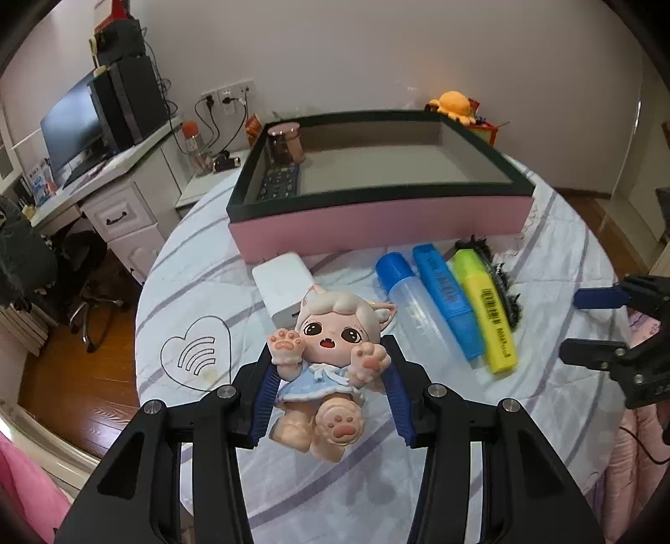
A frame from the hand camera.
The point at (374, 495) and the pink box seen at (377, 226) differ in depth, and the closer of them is the point at (374, 495).
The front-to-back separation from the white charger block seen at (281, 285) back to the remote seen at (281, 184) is 9.4 cm.
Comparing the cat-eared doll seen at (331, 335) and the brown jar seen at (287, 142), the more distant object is the brown jar.
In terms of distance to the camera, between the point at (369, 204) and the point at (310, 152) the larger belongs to the point at (310, 152).
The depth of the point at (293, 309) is 17.0 cm.
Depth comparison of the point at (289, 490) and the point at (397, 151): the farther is the point at (397, 151).
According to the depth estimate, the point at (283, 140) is 30.2 cm from the camera.
